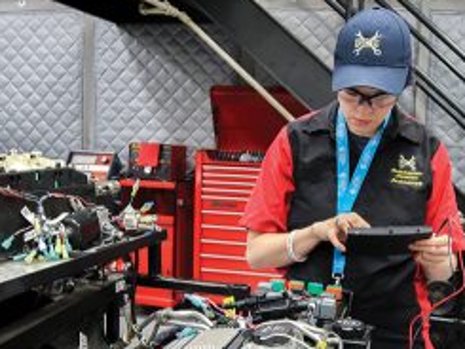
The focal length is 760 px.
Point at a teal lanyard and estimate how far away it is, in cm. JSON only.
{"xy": [348, 181], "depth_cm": 172.6}
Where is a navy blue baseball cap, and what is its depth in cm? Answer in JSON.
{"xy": [374, 52], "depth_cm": 149.5}
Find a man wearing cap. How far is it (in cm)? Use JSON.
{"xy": [363, 194], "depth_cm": 172.7}
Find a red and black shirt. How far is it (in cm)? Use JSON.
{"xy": [378, 202], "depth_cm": 171.6}
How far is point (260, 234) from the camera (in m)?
1.773
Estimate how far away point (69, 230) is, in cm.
166.6
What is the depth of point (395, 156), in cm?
172.0
